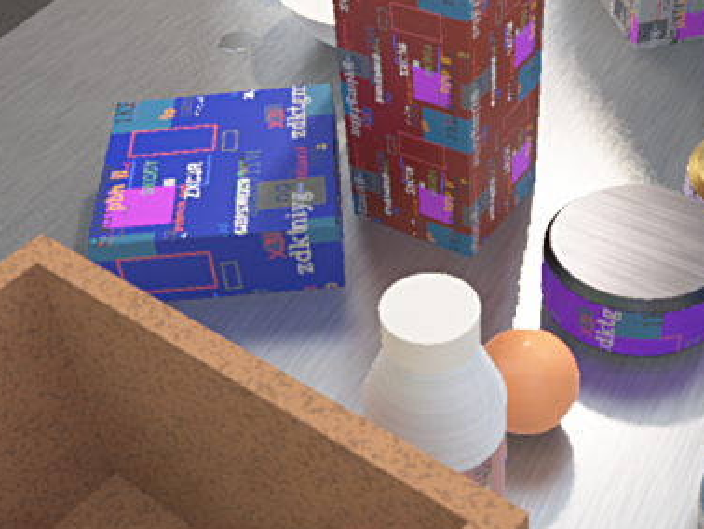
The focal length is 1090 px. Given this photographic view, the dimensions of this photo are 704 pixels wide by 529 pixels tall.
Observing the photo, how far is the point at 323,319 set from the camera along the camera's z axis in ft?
1.672

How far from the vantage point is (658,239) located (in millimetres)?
480

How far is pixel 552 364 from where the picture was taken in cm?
42.4

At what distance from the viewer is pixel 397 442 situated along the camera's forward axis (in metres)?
0.300

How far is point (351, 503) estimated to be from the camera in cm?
31.9

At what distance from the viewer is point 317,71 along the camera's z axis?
67.2 centimetres

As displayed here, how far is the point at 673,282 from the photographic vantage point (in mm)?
459

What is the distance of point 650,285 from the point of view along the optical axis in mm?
458

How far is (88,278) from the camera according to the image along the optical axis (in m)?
0.362
